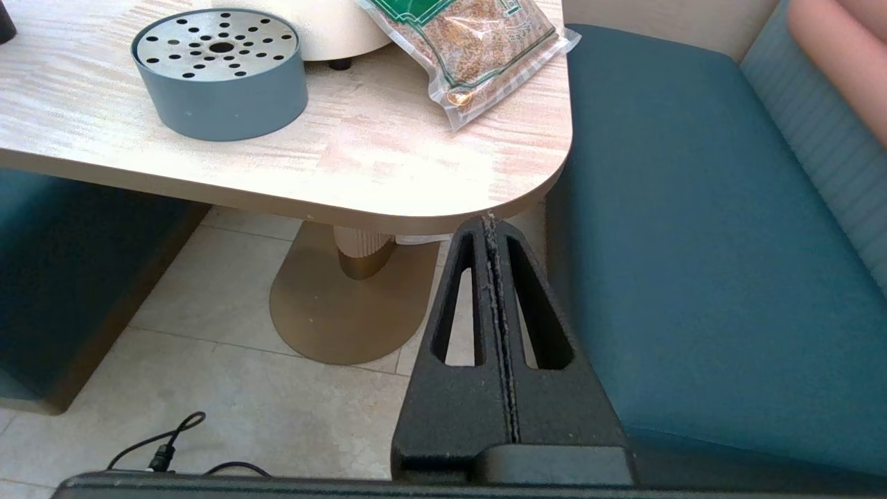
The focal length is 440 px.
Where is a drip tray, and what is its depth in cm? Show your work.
Location: (220, 69)
Endpoints: (145, 86), (303, 62)
Size in the image = sqrt((303 - 145)**2 + (86 - 62)**2) = 160 px
Physical size ~ 11.3 cm
Distance = focal length * physical size / size in the image = 440 * 11.3 / 160 = 31.1 cm
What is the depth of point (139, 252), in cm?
92.6
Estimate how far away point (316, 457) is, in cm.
82.7
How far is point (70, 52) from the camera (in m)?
0.41
